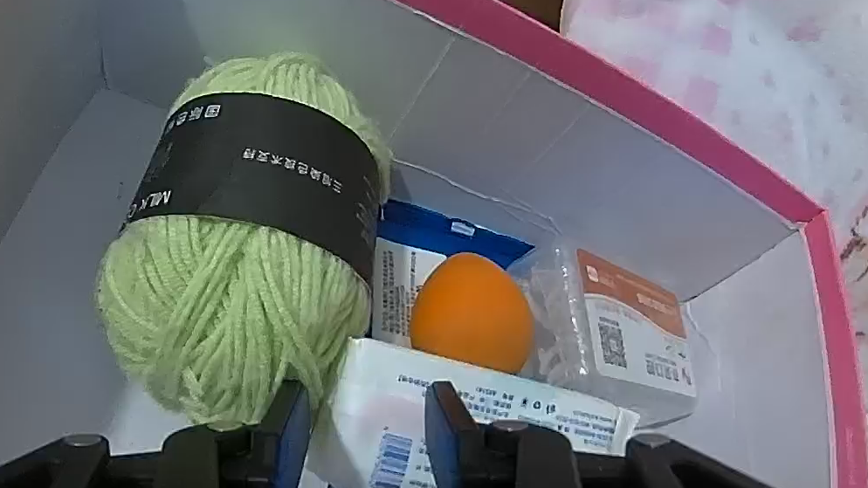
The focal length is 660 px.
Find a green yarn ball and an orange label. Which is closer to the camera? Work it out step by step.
Green yarn ball: at (232, 283), depth ≈ 15.9 cm
Orange label: at (625, 326), depth ≈ 21.9 cm
Compare the depths: 15.9 < 21.9
Closer to the camera: green yarn ball
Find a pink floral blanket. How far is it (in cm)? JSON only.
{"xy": [835, 12], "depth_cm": 21.5}
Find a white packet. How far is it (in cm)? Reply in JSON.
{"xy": [393, 415], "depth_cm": 16.4}
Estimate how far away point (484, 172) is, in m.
0.236
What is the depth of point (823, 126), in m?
0.232
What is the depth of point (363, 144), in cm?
18.7
